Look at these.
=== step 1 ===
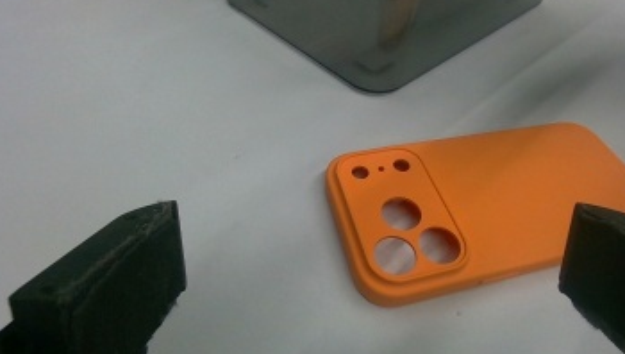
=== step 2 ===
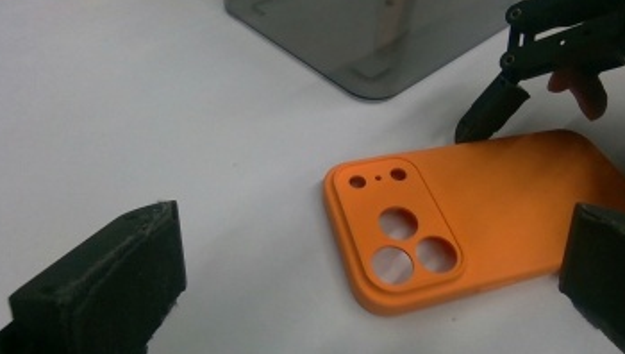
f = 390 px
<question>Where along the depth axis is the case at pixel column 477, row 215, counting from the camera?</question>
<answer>about 6.7 inches</answer>
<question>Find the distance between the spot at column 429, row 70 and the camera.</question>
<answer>about 10.1 inches</answer>
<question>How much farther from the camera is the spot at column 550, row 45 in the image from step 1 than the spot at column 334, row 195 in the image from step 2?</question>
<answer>4.2 inches</answer>
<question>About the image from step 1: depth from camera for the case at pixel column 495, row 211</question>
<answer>about 6.6 inches</answer>
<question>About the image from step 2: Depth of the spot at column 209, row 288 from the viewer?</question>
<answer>about 6.3 inches</answer>
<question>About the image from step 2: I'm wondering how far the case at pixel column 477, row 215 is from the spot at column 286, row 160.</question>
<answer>about 3.9 inches</answer>
